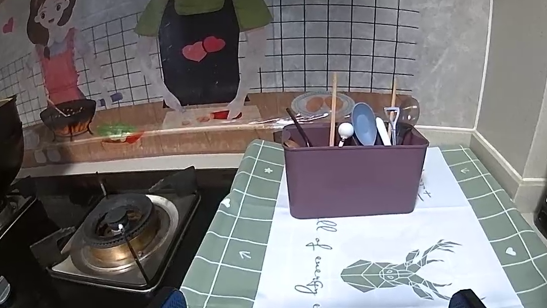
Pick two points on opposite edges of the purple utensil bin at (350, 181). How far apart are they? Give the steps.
True span ≈ 17.8 cm
Opposite edges: (286, 170), (421, 170)
Span in the image = 421 − 286 = 135 px
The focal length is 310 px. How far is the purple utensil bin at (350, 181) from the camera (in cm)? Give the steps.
Depth = focal length × true span ÷ span in the image = 310 × 17.8 ÷ 135 = 40.9 cm
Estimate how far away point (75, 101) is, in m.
0.54
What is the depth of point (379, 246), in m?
0.38
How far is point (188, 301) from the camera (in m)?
0.29
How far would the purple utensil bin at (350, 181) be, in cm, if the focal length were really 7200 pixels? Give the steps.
Depth = focal length × true span ÷ span in the image = 7200 × 17.8 ÷ 135 = 949.3 cm
